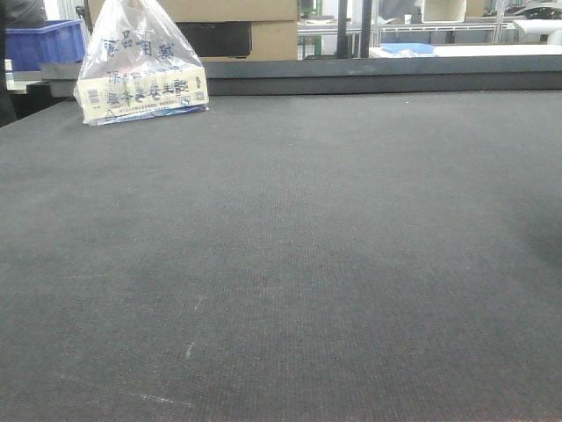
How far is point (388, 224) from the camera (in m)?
0.414
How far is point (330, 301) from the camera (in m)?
0.307
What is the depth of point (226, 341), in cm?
27.2
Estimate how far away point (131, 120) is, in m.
0.828
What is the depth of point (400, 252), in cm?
36.9
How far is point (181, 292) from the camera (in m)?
0.320
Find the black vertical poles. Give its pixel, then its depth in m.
(342, 24), 2.049 m
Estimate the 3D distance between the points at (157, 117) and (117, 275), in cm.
57.0
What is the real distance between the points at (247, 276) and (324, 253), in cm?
7.1
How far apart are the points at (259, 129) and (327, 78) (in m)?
0.342
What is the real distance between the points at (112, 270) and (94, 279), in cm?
1.6
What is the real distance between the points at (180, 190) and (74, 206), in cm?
11.4
